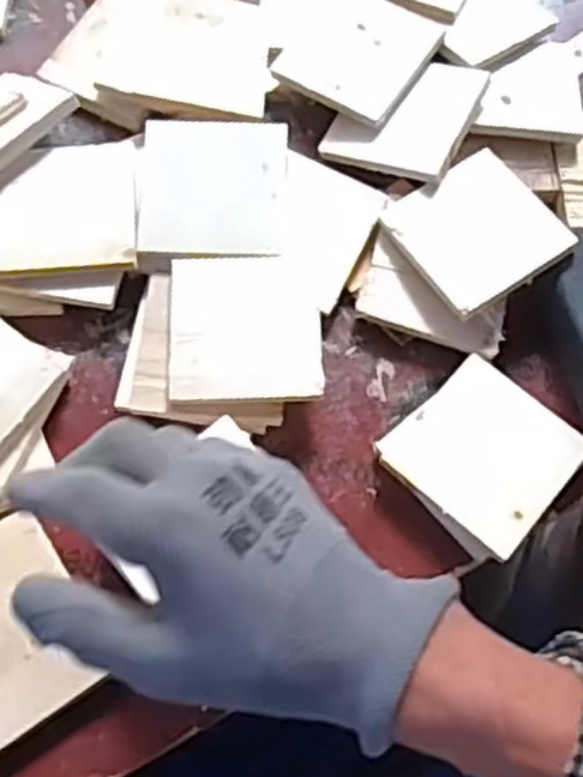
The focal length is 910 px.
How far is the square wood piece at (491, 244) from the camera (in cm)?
58.1
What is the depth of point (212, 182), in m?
0.574
